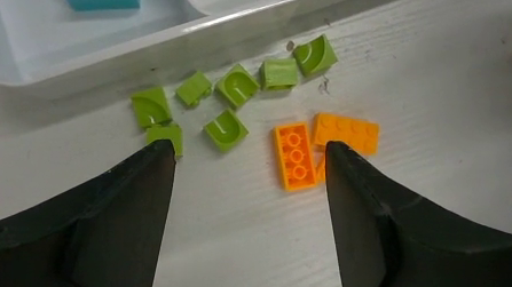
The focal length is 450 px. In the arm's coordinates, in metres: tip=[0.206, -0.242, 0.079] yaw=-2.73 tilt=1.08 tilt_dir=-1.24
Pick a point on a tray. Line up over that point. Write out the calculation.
Tray: at (247, 7)
Spot straight below the gripper: (239, 162)
Gap right in the image ≈ 0.000 m
Gap up in the image ≈ 0.062 m
Image right, in the arm's axes = (cos(yaw), sin(yaw)) = (cos(-2.73), sin(-2.73)) = (-0.916, -0.400)
Image up, in the arm's axes = (-sin(yaw), cos(yaw)) = (0.400, -0.916)
Move = gap right × image right + gap up × image up = 0.000 × (-0.916, -0.400) + 0.062 × (0.400, -0.916) = (0.025, -0.057) m
Target = tip + move = (0.206, -0.242) + (0.025, -0.057) = (0.231, -0.299) m
Length of the move = √(0.025² + (-0.057)²) = 0.062 m
Lined up before the move (within 0.02 m)? 0.062 ≥ 0.02, so no
